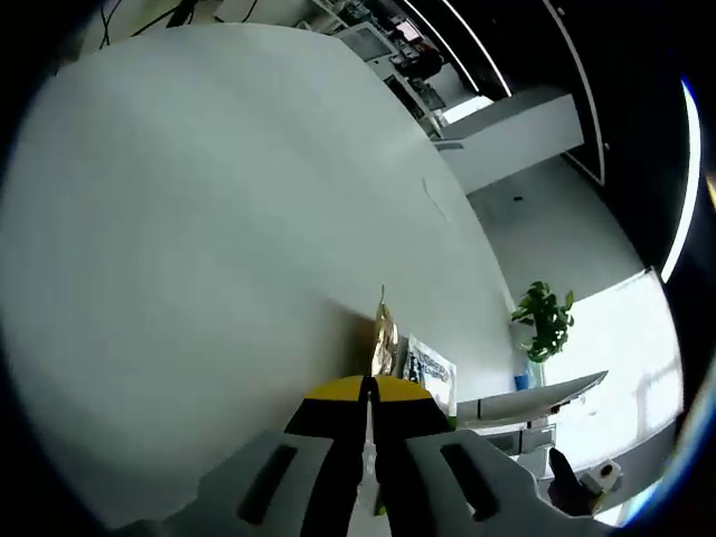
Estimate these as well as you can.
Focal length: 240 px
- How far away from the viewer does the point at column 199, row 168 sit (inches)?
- 4.1 inches
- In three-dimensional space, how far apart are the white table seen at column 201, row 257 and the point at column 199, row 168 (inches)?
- 2.2 inches
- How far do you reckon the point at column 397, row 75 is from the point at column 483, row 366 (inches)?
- 98.9 inches
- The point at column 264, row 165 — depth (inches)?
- 5.7 inches
